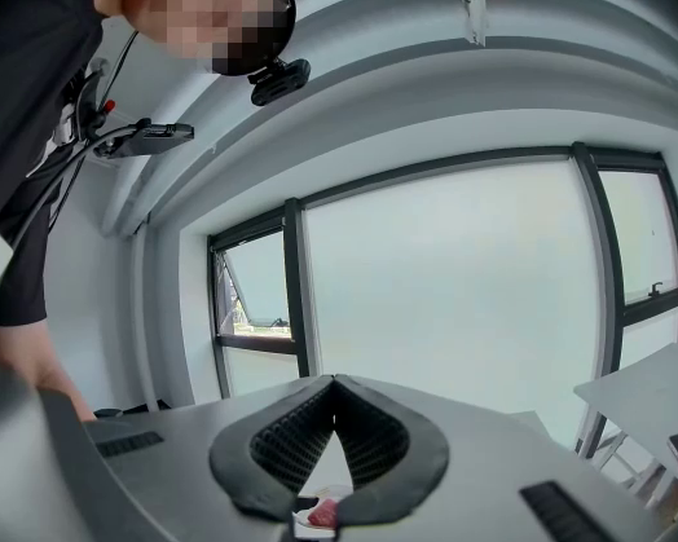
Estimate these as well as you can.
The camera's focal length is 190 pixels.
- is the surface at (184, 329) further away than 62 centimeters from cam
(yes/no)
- yes
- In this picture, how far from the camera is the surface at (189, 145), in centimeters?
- 71.4 centimeters
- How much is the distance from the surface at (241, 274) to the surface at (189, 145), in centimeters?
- 103.8 centimeters
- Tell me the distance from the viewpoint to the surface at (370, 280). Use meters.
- 0.997 meters
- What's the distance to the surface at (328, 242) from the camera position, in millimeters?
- 1102 millimeters
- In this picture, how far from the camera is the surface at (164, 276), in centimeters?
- 133.2 centimeters
